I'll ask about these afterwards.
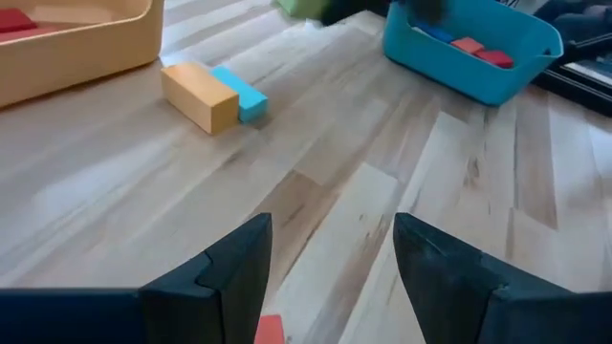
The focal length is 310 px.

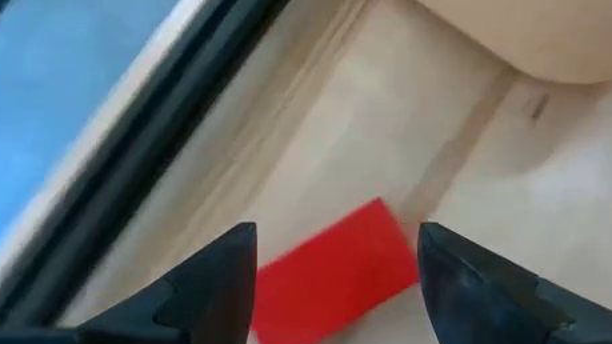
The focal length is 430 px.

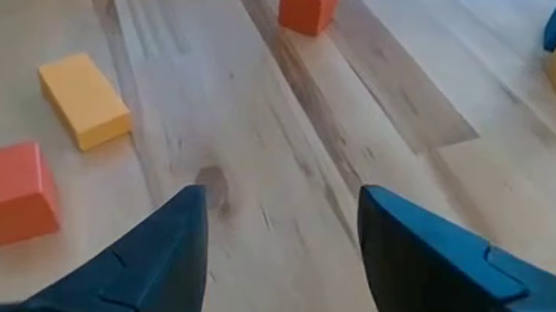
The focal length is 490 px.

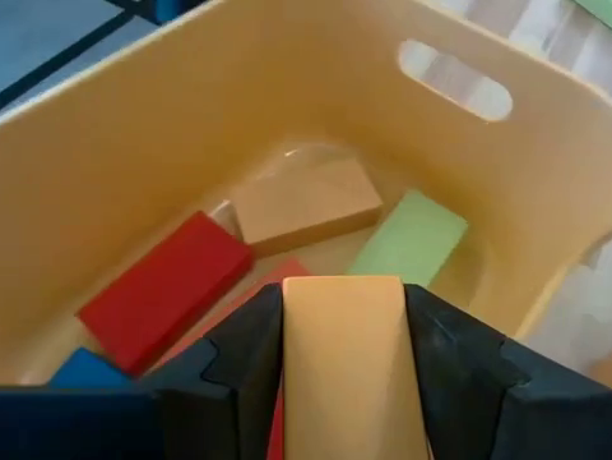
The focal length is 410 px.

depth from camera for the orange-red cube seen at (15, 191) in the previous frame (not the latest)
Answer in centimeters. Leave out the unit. 19.6
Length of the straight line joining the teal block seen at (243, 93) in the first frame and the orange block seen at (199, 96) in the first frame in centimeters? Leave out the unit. 4.6
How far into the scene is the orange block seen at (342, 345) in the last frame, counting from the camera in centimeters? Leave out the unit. 8.9
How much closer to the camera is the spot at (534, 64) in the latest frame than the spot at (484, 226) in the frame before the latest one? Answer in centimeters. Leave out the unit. 11.4
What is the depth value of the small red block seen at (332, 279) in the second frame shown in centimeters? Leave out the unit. 14.4
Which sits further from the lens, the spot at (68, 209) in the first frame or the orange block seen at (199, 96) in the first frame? orange block seen at (199, 96) in the first frame
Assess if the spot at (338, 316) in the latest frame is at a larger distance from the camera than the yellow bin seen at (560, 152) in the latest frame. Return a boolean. False
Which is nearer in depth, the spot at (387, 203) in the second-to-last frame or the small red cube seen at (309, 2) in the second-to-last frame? spot at (387, 203) in the second-to-last frame
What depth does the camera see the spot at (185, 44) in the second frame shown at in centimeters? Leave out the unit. 16.6
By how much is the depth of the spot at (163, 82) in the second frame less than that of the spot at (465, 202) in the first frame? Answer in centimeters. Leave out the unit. 10.3
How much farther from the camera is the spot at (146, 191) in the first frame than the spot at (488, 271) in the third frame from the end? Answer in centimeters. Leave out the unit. 12.8
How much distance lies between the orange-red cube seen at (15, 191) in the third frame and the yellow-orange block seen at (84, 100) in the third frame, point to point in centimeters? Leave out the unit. 7.2
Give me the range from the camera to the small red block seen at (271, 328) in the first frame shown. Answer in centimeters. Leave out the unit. 15.8
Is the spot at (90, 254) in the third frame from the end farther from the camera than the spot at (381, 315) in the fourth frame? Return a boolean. True
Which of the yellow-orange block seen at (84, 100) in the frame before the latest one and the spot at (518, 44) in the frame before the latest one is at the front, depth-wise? yellow-orange block seen at (84, 100) in the frame before the latest one
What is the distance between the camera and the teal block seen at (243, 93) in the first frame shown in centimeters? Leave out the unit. 27.3
